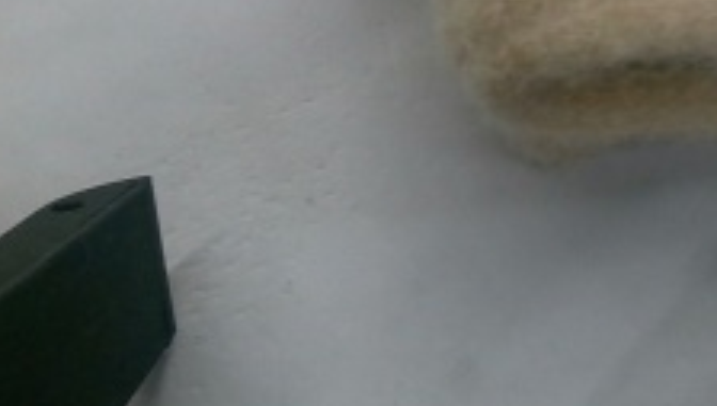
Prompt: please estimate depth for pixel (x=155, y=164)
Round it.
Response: ~11 cm

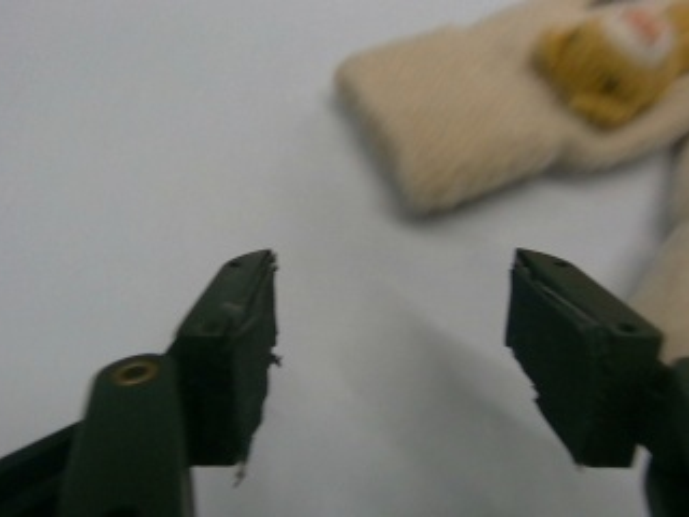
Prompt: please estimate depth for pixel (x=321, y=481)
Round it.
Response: ~11 cm

